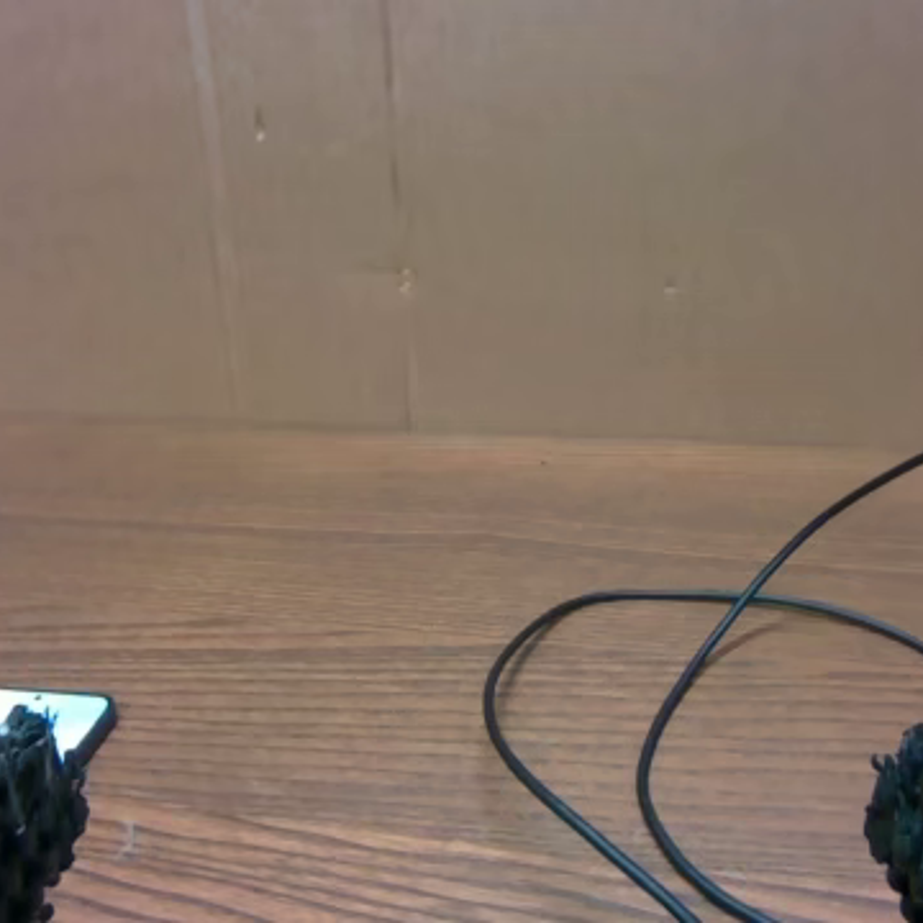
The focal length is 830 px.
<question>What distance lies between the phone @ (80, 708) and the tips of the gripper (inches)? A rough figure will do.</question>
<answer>13 inches</answer>
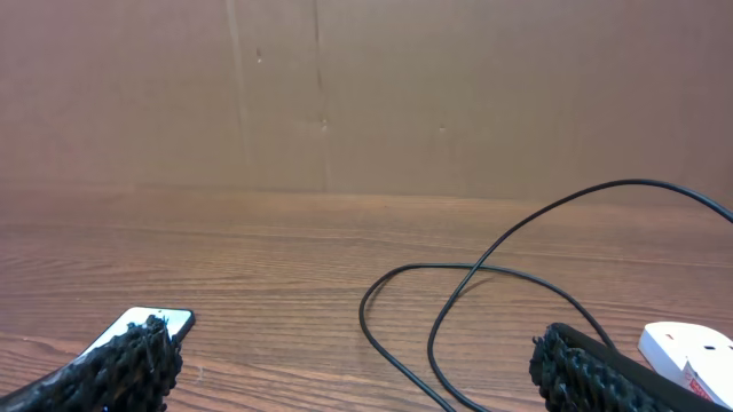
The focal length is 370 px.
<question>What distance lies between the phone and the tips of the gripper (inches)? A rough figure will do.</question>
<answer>13 inches</answer>
